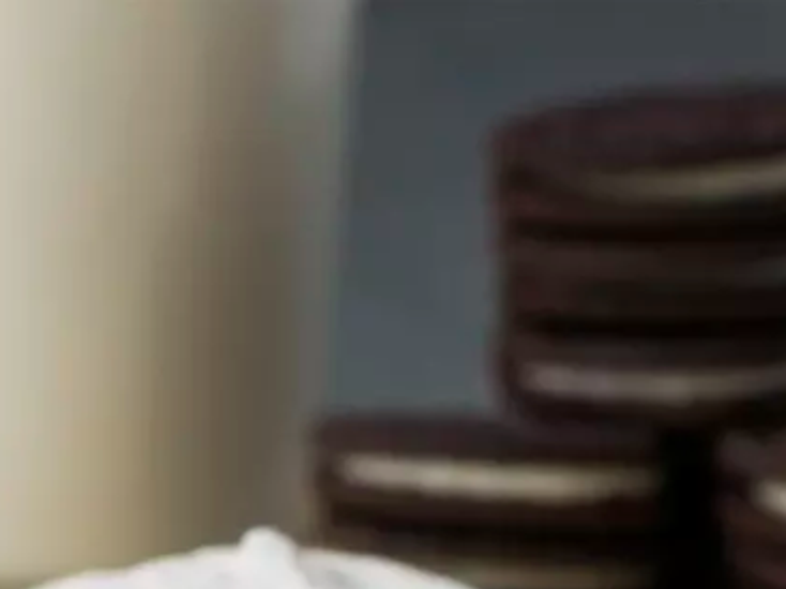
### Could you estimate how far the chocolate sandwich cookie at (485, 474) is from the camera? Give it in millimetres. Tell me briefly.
The camera is 784 millimeters from the chocolate sandwich cookie at (485, 474).

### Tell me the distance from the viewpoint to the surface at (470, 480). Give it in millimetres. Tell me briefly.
The depth is 787 millimeters.

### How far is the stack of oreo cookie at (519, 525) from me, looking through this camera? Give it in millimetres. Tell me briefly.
Roughly 787 millimeters from the viewpoint.

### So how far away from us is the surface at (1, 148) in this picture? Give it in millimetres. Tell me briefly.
759 millimeters or so.

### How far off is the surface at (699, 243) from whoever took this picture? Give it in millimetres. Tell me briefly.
The surface at (699, 243) sits about 805 millimeters away.

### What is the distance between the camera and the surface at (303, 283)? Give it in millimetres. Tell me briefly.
Its depth is about 807 millimeters.

